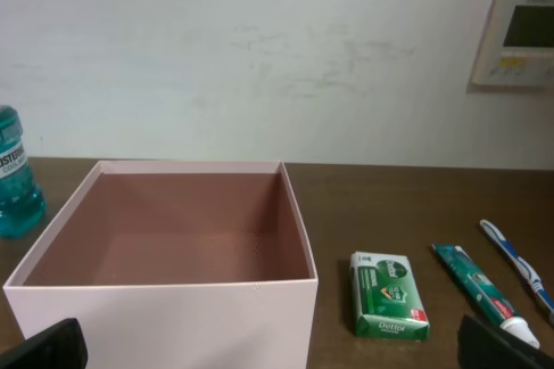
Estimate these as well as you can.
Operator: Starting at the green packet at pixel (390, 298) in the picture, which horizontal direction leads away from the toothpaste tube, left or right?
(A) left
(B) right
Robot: (A)
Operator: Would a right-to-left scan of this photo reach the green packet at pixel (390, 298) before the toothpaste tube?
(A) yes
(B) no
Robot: (B)
